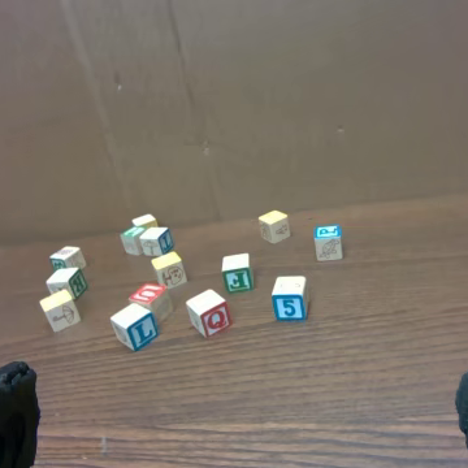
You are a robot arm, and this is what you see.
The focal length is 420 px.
If the wrist camera were remounted upside down, on which side of the gripper would the acorn-marked cube at (211, 317) show up in its photos, left or right?
Options: right | left

right

Asked to hand over the left-hand one of the two as seen in the picture, which would you give, the yellow-faced cube at (167, 264) or the blue-marked cube at (291, 300)?
Options: the blue-marked cube | the yellow-faced cube

the yellow-faced cube

If the acorn-marked cube at (211, 317) rolls and bumps the blue-marked cube at (291, 300), does the blue-marked cube at (291, 300) get pushed right or left as the camera sees it?
Options: left | right

right

